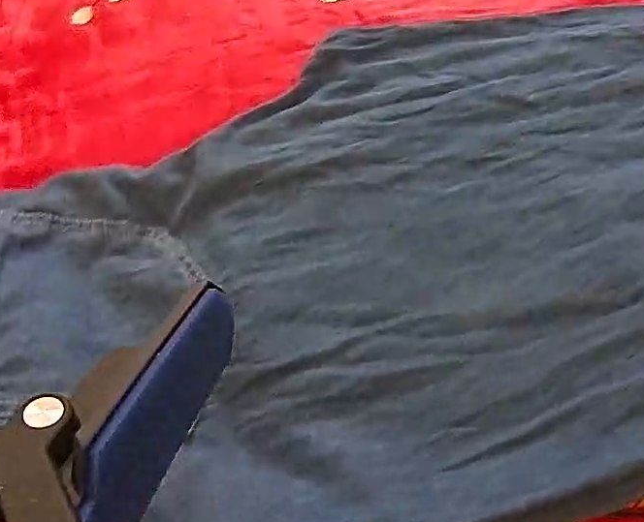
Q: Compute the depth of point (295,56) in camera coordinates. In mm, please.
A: 309 mm
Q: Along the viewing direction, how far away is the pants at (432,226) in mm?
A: 228 mm
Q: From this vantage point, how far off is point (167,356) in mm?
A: 98 mm
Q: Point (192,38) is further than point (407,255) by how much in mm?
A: 111 mm
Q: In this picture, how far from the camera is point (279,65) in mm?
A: 308 mm
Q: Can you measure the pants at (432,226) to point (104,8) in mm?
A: 291 mm
